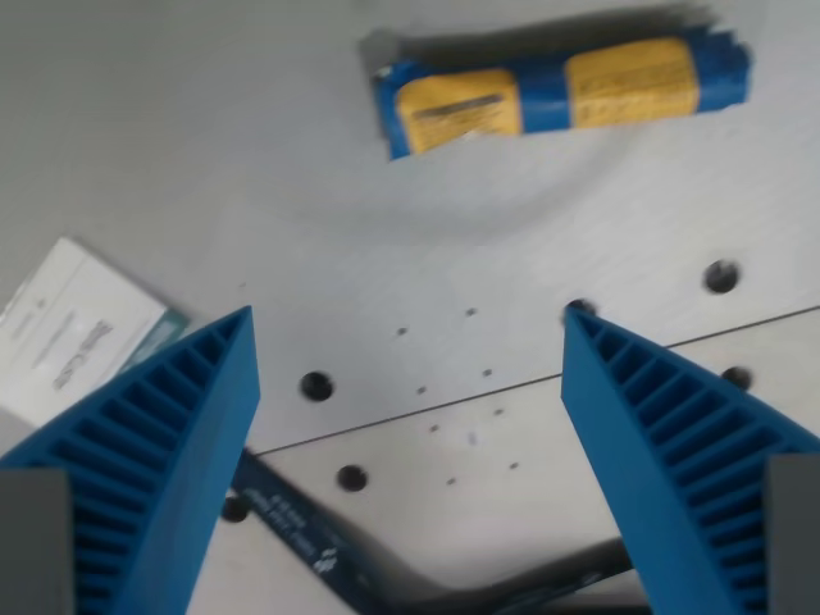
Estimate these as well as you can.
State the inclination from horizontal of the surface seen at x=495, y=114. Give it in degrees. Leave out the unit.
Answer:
7
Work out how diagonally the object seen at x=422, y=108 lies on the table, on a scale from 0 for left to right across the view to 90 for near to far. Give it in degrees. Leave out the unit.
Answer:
9
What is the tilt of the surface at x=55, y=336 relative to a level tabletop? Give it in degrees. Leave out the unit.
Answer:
3
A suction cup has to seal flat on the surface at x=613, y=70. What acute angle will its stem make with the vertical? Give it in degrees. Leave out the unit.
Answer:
31
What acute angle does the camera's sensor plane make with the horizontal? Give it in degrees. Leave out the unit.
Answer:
24
